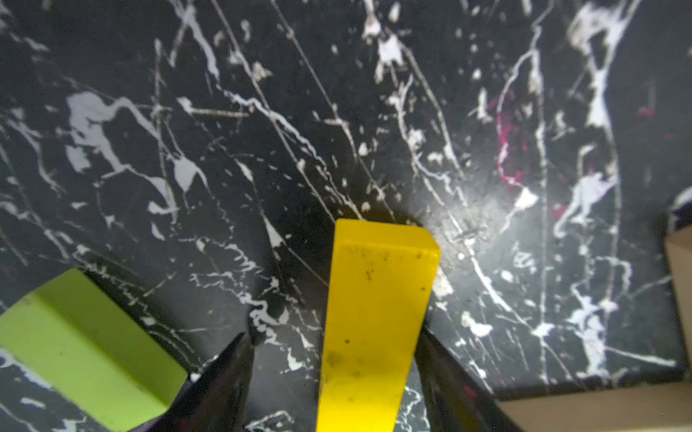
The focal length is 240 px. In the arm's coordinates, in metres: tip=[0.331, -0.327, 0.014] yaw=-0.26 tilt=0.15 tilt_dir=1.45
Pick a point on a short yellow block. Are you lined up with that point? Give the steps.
Short yellow block: pixel (375, 318)
Going straight down, the gripper lands at: (339, 348)
Gap right in the picture ≈ 0.011 m
Gap up in the picture ≈ 0.026 m
Picture right, in the arm's axes = (cos(yaw), sin(yaw)) = (cos(-0.26), sin(-0.26)) = (0.966, -0.257)
Picture up, in the arm's axes = (-sin(yaw), cos(yaw)) = (0.257, 0.966)
Move = gap right × picture right + gap up × picture up = 0.011 × (0.966, -0.257) + 0.026 × (0.257, 0.966) = (0.017, 0.022) m
Target = tip + move = (0.331, -0.327) + (0.017, 0.022) = (0.348, -0.305) m
Distance to move = √(0.017² + 0.022²) = 0.028 m
Lined up (within 0.02 m)? 0.028 ≥ 0.02, so no
